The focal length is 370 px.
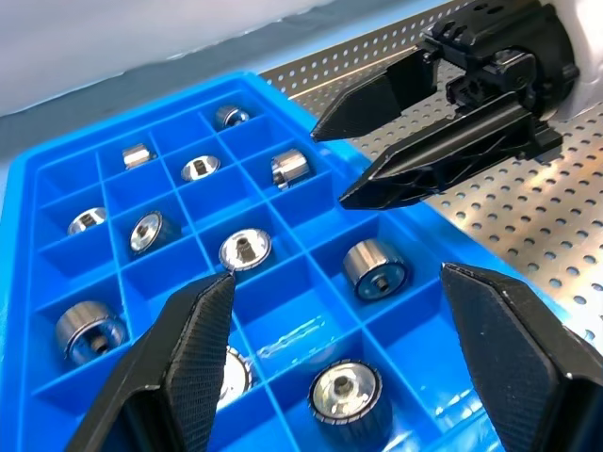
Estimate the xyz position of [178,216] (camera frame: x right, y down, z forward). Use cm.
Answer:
(-8.6, -0.9, 26.2)

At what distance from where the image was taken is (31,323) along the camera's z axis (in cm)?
18.7

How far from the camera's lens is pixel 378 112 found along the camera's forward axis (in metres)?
0.198

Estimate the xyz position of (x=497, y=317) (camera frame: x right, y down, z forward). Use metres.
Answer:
(0.040, 0.018, 0.076)

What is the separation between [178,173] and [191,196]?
0.124 feet

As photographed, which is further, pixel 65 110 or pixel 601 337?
pixel 65 110

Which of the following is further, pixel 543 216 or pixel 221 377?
pixel 543 216

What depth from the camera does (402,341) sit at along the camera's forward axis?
7.58 inches

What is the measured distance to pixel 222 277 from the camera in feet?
0.317

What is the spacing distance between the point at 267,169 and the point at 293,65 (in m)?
0.247

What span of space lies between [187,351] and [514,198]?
287 mm

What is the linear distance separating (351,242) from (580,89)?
12.8cm

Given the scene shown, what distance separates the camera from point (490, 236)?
0.824 feet

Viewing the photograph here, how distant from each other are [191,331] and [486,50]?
0.476ft

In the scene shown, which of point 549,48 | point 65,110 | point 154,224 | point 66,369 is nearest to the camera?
point 549,48

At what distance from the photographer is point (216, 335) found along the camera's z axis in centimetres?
8.7

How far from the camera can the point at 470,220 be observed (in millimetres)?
259

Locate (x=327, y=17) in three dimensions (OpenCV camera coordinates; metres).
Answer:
(0.041, -0.328, 0.569)

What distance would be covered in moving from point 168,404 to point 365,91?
0.172 m

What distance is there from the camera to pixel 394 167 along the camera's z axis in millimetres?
141

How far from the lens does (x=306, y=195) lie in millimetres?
255

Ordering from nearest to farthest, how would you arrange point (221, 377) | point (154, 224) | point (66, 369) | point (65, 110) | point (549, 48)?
point (221, 377)
point (549, 48)
point (66, 369)
point (154, 224)
point (65, 110)
